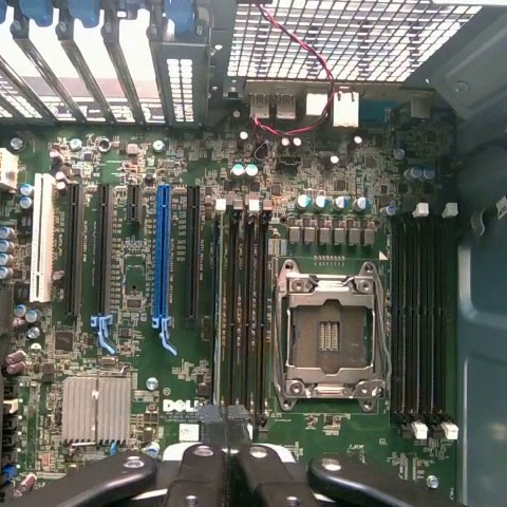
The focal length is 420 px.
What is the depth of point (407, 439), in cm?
29.0
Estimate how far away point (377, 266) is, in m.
0.295
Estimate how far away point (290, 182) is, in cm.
29.7
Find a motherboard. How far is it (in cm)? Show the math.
Location: (223, 266)
Edges: (15, 302), (454, 302)
Size in the image = 454 - 15 = 439 px
Actual size ≈ 31.0 cm
Depth = focal length · actual size / size in the image = 420 · 31.0 / 439 = 29.7 cm
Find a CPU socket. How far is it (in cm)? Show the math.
Location: (326, 333)
Edges: (328, 275), (328, 397)
Size in the image = 397 - 275 = 122 px
Actual size ≈ 8.4 cm
Depth = focal length · actual size / size in the image = 420 · 8.4 / 122 = 28.9 cm
